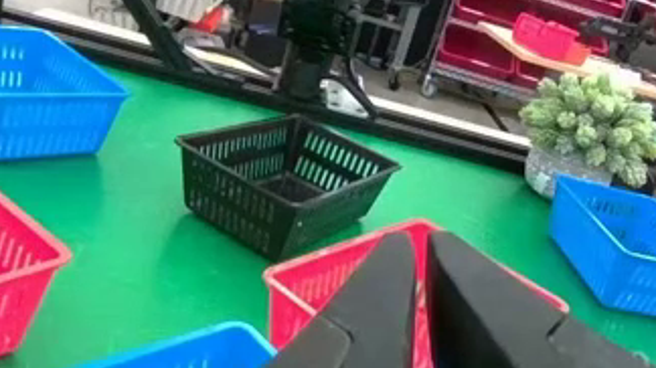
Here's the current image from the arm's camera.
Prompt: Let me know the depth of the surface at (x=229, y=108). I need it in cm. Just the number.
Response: 71.7

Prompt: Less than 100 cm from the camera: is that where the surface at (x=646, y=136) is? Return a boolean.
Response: True

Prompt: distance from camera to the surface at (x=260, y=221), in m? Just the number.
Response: 0.441

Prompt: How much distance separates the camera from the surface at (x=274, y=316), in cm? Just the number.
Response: 33.4

